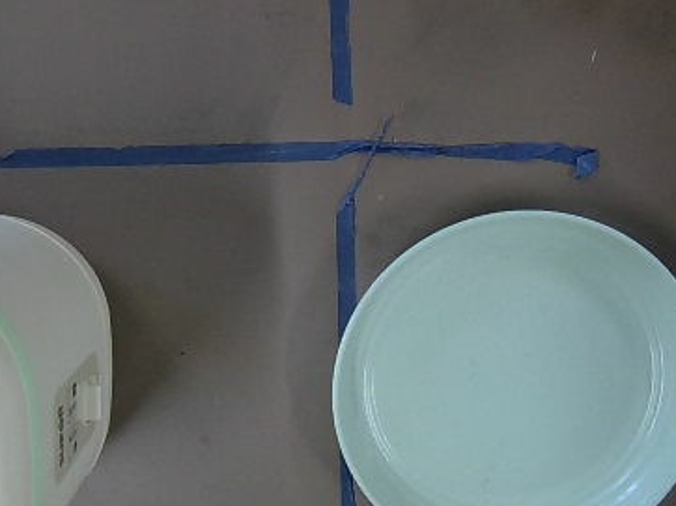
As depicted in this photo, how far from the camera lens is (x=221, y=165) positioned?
18.23 inches

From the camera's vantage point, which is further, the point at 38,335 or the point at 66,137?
the point at 66,137

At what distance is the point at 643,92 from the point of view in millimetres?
451

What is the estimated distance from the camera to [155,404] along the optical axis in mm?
488

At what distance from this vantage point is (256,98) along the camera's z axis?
1.497 feet

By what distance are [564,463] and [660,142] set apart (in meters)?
0.18

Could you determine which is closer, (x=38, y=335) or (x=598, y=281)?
(x=38, y=335)

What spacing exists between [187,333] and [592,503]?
248 mm

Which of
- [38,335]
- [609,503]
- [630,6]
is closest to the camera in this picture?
[38,335]

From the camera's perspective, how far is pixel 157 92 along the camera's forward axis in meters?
0.46

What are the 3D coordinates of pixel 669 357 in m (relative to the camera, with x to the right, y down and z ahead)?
(0.180, 0.057, 0.463)

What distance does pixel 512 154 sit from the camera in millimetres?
458

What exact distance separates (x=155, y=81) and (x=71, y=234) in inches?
3.72

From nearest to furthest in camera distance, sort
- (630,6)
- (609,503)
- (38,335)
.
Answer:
(38,335), (630,6), (609,503)

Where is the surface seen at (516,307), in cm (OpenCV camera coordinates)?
(9.7, 2.9, 46.5)

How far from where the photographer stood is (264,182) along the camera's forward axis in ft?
1.52

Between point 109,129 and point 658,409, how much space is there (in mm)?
334

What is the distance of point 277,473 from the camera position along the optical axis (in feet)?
1.62

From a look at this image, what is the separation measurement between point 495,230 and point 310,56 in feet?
0.43

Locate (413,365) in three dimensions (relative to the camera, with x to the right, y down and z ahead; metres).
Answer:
(0.041, 0.062, 0.470)

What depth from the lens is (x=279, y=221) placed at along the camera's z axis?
0.47 meters

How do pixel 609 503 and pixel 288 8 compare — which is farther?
pixel 609 503

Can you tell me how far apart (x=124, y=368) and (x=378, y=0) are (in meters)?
0.24
